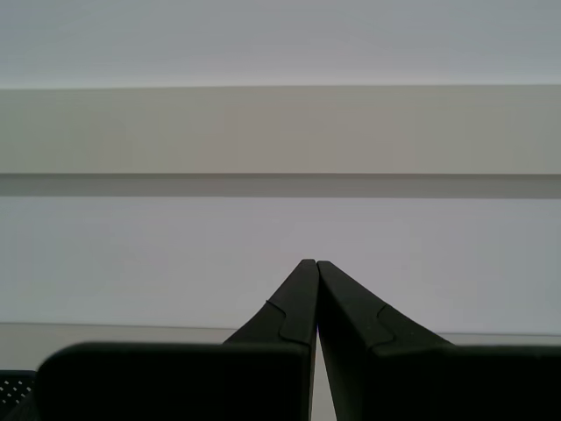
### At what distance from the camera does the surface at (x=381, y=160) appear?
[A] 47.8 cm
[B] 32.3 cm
A

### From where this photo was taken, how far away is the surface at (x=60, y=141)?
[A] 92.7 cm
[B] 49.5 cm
B

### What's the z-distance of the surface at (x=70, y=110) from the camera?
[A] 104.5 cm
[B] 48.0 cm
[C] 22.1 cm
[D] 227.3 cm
B

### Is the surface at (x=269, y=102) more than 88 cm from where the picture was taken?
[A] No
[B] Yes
A

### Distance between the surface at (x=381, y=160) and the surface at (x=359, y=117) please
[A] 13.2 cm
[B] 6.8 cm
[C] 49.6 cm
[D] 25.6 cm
B

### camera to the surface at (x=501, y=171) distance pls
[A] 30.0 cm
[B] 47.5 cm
B

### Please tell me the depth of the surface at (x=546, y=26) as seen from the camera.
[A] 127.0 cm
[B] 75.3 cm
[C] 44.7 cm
C

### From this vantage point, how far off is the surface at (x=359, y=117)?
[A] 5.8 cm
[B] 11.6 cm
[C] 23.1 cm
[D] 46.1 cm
D

